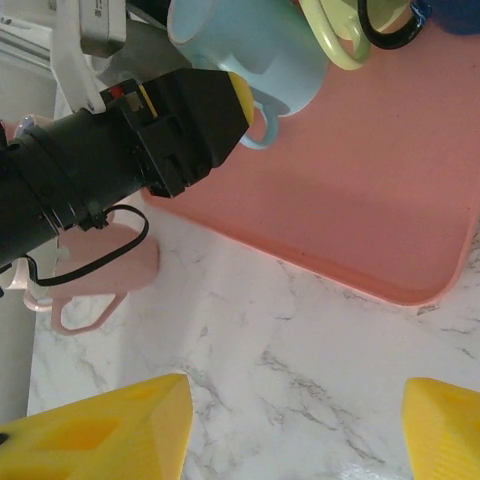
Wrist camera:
[request] If a robot sorting these two by position mixed up its rule and ordered them right-to-left instead of left-to-right, which comes first, the pink mug near (129, 272) or the light-blue ceramic mug near (262, 40)?
[reply] The light-blue ceramic mug.
[request] Is pulling the light-blue ceramic mug near (262, 40) to the left in the photo a way to move it away from the pink mug near (129, 272)?
[reply] No.
[request] When rendering a z-buffer whose values increase with distance from the camera, which has the larger value, the pink mug near (129, 272) or the light-blue ceramic mug near (262, 40)?
[reply] The pink mug.
